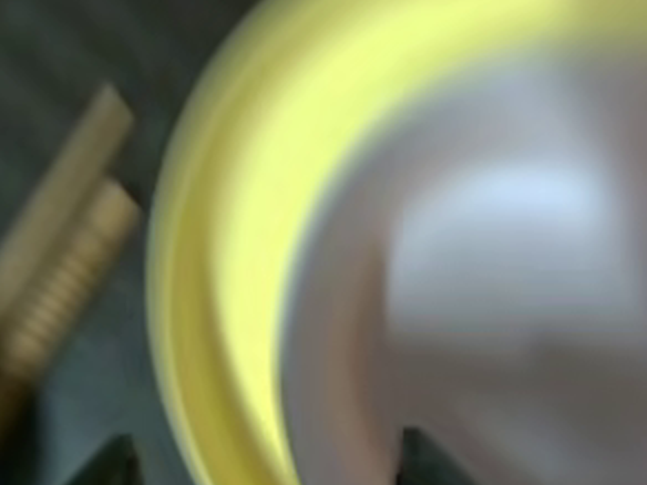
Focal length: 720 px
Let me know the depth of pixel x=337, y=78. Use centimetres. 18.1 centimetres
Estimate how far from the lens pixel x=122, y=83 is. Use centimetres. 19.1 centimetres
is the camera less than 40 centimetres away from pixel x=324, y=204 yes
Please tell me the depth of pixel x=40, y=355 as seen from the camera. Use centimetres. 17.4 centimetres
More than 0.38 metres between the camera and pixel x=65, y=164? no
